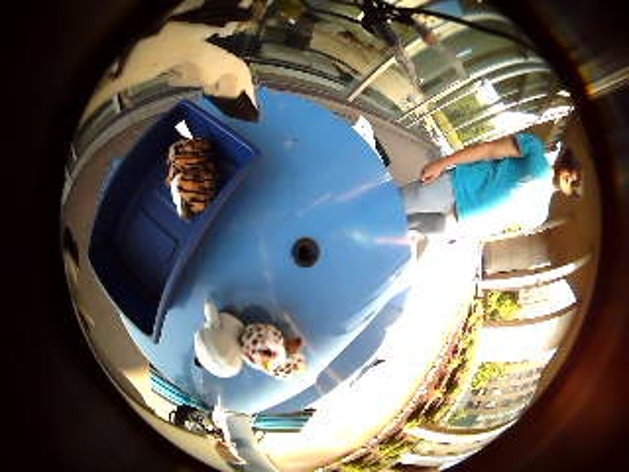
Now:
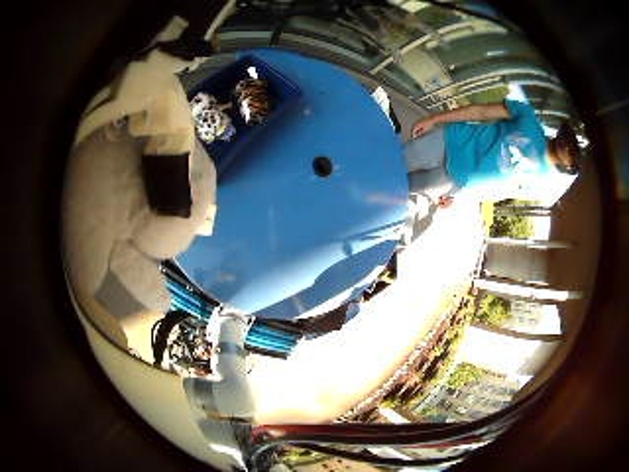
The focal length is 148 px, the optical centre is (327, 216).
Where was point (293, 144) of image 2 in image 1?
[260, 228]
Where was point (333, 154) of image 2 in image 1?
[318, 232]
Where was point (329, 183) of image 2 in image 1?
[317, 271]
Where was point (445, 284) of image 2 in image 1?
[452, 299]
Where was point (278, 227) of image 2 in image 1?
hidden
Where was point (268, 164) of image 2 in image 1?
[228, 266]
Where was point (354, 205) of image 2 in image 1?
[354, 286]
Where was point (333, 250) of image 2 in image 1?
[334, 345]
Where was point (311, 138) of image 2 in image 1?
[285, 213]
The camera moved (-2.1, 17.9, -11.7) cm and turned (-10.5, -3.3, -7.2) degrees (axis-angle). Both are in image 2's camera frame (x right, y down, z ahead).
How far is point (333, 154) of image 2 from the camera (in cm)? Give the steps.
In image 1: (318, 232)
Lens distortion: small
Without the rotation = (318, 232) rotated by (10.5, 3.3, 7.2) degrees = (326, 204)
Parallax in y = 204 - 154 = 50 px
Pixels from centre = 204 - 216 = -12 px
Depth = (focal length · move down - pixels from centre · move ahead) / parallax = (148 · 17.9 - (-12) · (-11.7)) / 50 = (2649.2 - 140.4) / 50 = 2508.8 / 50 = 50.2 cm
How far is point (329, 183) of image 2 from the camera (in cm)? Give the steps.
In image 1: (317, 271)
Lens distortion: small
Without the rotation = (317, 271) rotated by (10.5, 3.3, 7.2) degrees = (321, 241)
Parallax in y = 241 - 183 = 58 px
Pixels from centre = 241 - 216 = 25 px
Depth = (focal length · move down - pixels from centre · move ahead) / parallax = (148 · 17.9 - 25 · (-11.7)) / 58 = (2649.2 - (-292.5)) / 58 = 2941.7 / 58 = 50.7 cm
